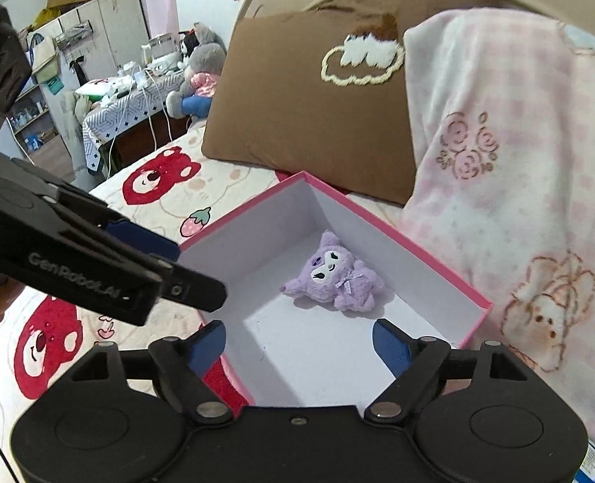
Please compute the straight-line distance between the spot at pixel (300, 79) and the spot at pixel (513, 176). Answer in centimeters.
37.6
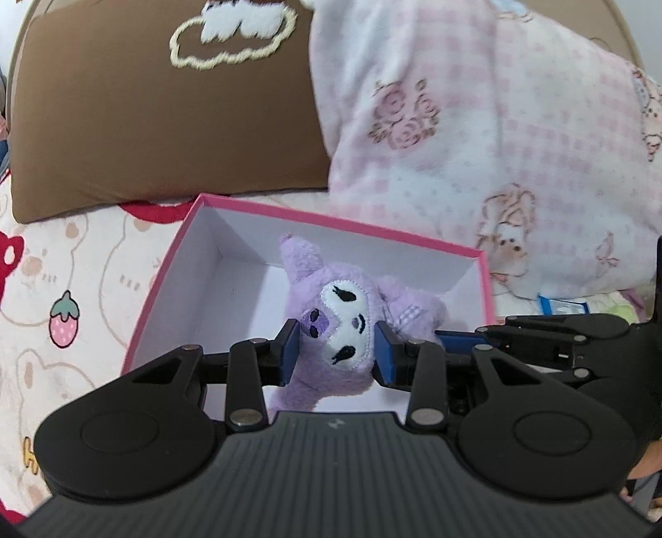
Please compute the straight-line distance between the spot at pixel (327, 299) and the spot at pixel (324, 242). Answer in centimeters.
15.3
